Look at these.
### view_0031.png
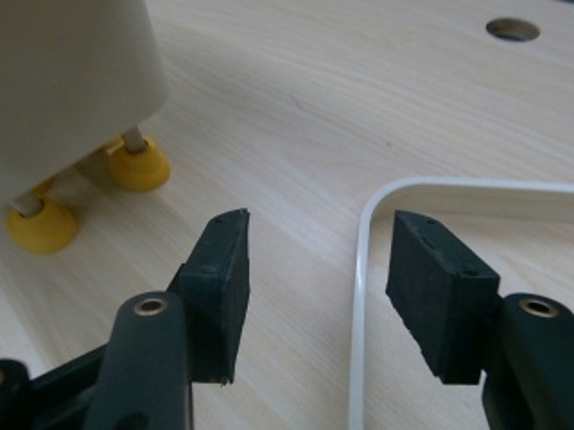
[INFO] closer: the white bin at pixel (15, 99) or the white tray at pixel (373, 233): The white bin.
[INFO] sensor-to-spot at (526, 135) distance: 11.4 inches.
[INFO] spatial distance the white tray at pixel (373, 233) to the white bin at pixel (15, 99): 7.8 inches.
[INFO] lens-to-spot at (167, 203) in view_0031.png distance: 10.7 inches.
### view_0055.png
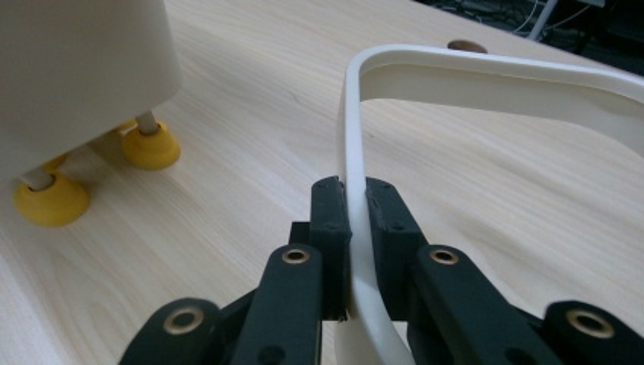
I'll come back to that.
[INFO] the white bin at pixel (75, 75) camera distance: 6.2 inches.
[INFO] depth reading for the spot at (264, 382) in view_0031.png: 7.6 inches.
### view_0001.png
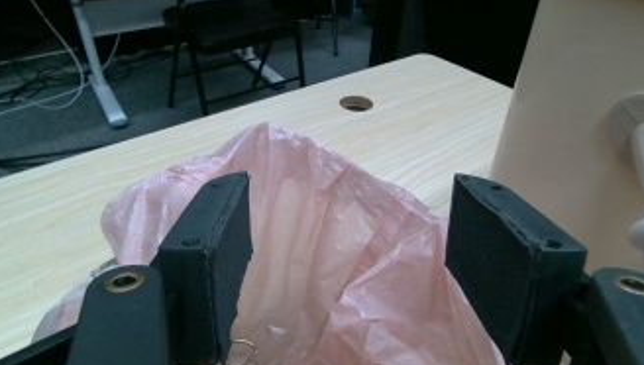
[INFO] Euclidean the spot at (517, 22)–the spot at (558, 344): 60.5 inches.
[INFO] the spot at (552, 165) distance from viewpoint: 7.4 inches.
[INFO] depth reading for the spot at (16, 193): 17.4 inches.
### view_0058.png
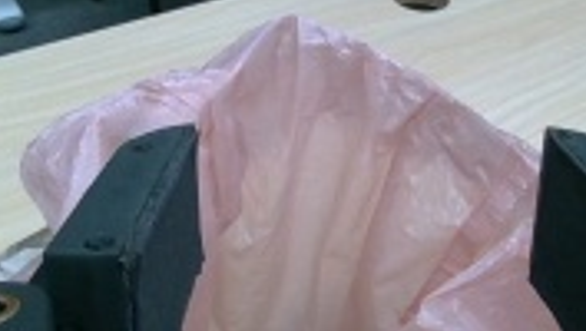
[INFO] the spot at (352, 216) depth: 10.2 inches.
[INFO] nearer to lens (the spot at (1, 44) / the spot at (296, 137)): The spot at (296, 137).
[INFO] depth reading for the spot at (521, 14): 23.9 inches.
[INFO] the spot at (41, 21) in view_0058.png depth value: 70.8 inches.
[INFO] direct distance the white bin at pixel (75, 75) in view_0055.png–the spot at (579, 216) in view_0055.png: 13.2 inches.
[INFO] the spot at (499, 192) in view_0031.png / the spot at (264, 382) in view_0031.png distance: 6.9 inches.
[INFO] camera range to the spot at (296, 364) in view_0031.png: 7.8 inches.
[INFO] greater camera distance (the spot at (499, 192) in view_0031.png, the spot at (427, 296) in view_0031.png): The spot at (499, 192) in view_0031.png.
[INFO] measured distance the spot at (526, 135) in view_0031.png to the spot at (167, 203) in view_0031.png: 10.5 inches.
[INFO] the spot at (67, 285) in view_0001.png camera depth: 14.0 inches.
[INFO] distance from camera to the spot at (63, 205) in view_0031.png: 10.9 inches.
